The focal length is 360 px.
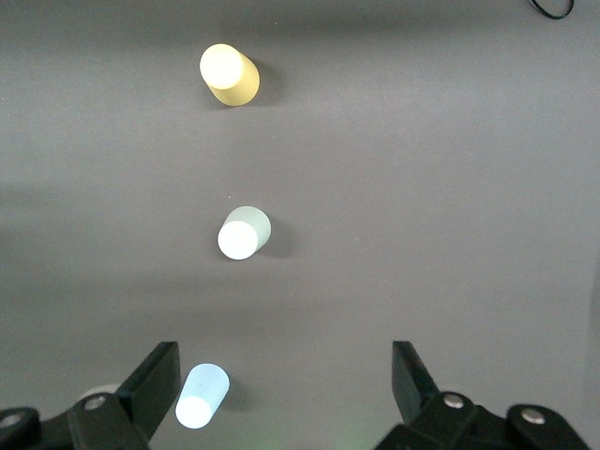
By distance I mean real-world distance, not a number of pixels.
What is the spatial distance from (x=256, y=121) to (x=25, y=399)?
0.657 meters

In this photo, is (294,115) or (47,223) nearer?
(294,115)

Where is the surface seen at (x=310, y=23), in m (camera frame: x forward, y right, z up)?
(0.532, 0.012, 0.299)

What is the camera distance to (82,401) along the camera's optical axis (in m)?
0.103

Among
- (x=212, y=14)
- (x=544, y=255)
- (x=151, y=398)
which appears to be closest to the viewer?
(x=151, y=398)

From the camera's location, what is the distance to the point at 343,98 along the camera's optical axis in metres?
0.549

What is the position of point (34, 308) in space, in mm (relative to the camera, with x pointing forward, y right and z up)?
(628, -469, -144)

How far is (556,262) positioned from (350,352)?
1.213ft

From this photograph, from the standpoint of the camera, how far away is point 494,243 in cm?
58.3

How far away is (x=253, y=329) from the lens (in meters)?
0.622

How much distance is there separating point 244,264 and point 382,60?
384mm

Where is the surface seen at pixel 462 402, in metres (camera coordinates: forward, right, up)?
(0.102, 0.045, -0.050)

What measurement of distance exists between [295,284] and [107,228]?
1.069ft

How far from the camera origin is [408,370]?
12.5 cm

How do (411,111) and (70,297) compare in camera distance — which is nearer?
(411,111)

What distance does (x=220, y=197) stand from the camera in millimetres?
582

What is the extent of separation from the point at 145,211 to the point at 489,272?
57.2 cm

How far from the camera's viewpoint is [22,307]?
24.73 inches

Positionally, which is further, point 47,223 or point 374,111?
point 47,223

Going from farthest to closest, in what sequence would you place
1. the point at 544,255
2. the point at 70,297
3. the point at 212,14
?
1. the point at 70,297
2. the point at 544,255
3. the point at 212,14

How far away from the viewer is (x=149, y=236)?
597mm

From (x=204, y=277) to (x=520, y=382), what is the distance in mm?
575

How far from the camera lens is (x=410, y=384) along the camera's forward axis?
0.400ft
